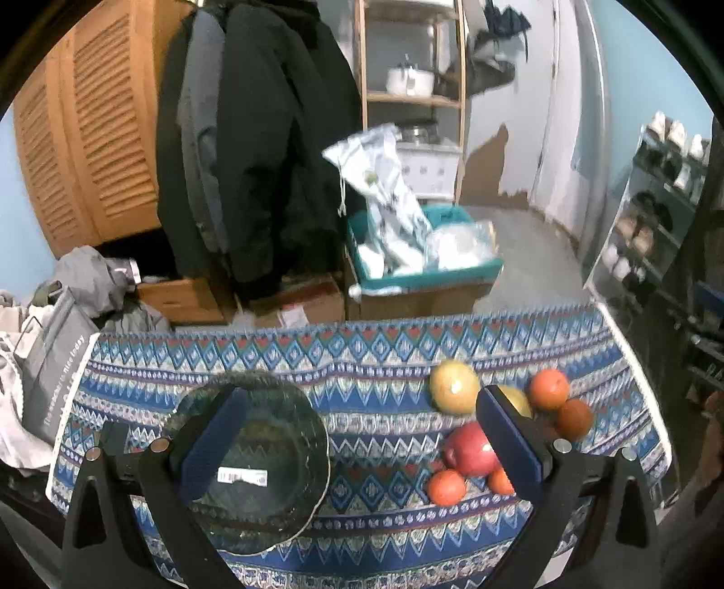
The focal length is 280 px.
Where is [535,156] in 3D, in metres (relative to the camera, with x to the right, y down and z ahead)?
(1.184, -1.004, 1.400)

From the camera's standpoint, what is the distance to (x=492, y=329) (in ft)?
1.411

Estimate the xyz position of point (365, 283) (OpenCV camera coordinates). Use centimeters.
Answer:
(1.2, -4.6, 57.8)

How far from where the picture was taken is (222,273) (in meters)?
0.852

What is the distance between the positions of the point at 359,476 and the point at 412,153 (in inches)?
29.74

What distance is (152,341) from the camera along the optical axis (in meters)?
0.410

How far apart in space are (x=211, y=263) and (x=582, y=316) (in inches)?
34.26

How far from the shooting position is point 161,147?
0.434m

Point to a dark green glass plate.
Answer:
(272, 499)

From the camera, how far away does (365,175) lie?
522mm

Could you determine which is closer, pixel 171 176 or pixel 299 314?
pixel 171 176

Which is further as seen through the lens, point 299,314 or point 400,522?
point 299,314

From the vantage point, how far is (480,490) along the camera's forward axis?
10.62 inches

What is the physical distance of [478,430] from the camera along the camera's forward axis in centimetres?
27.2

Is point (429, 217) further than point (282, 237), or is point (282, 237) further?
point (429, 217)

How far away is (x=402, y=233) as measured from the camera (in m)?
0.624

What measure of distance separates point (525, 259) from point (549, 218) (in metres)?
0.649

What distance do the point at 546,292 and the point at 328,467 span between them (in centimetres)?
123.6
